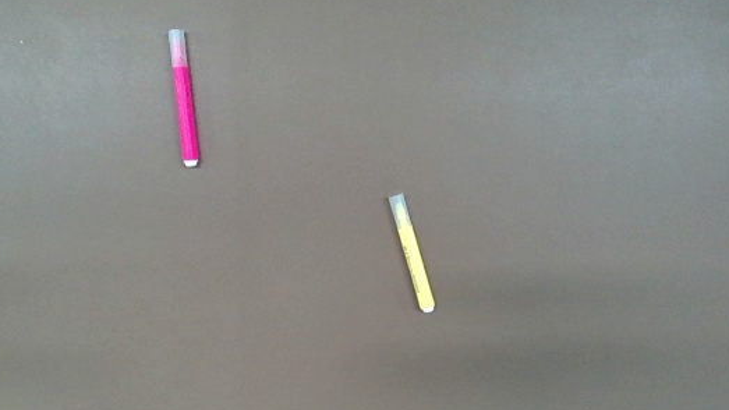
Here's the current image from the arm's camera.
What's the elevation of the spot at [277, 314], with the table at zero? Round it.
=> around 0 inches
